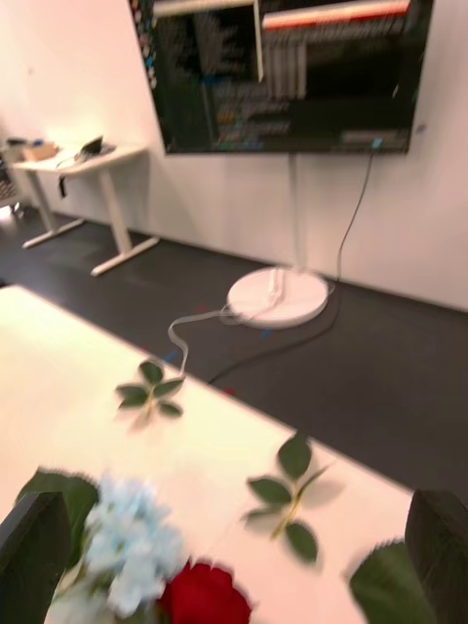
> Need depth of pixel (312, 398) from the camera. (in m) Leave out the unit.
1.482
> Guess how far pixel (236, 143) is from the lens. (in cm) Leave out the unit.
169.6
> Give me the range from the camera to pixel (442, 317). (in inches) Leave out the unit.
69.9
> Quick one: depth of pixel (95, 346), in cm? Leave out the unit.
73.3
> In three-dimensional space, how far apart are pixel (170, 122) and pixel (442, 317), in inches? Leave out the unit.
60.7
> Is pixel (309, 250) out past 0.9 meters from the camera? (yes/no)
Yes
